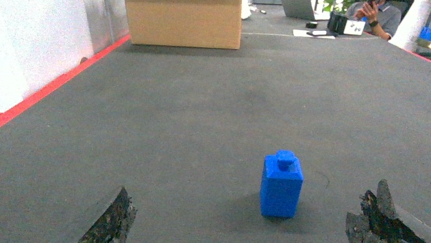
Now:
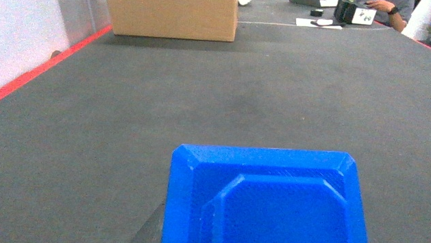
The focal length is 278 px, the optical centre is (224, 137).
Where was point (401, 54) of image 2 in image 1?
[388, 58]
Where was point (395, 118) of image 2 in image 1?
[381, 106]
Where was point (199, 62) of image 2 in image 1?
[211, 66]
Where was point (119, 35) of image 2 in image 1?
[137, 44]
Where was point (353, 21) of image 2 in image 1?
[345, 32]
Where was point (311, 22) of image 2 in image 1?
[307, 33]
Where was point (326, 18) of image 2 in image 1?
[320, 30]
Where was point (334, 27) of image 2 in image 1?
[328, 36]
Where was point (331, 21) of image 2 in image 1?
[325, 32]
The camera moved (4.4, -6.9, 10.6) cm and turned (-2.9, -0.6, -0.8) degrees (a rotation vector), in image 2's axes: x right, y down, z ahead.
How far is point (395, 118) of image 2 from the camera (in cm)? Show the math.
In image 1: (381, 106)
Lens distortion: small
With the camera's turn undone = (381, 106) rotated by (2.9, 0.6, 0.8) degrees = (386, 94)
Disparity in y = 94 − 118 = -24 px
Pixels from centre = 94 − 137 = -43 px
Depth = (focal length × move down − pixels from centre × move ahead) / disparity = (278 × (-6.9) − (-43) × 10.6) / (-24) = (-1918.2 − (-455.8)) / (-24) = -1462.4 / (-24) = 60.9 cm
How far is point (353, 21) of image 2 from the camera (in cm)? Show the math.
In image 1: (345, 32)
Lens distortion: small
With the camera's turn undone = (345, 32) rotated by (2.9, 0.6, 0.8) degrees = (353, 17)
Disparity in y = 17 − 21 = -4 px, too small to triangulate
Depth ≈ 141.1 cm
